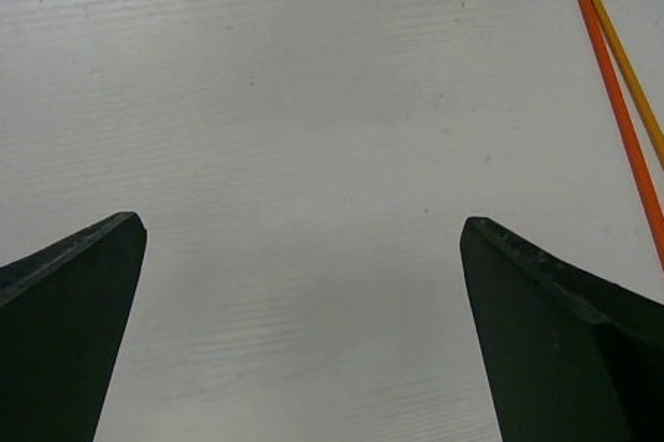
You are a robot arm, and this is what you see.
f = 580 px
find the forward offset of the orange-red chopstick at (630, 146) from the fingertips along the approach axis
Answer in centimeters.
Roughly 10.8 cm
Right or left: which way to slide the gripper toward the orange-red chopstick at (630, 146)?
Right
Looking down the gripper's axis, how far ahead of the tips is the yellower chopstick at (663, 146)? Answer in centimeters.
Roughly 11.0 cm
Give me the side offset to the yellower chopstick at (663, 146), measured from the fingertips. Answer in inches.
Right: 7.0 in
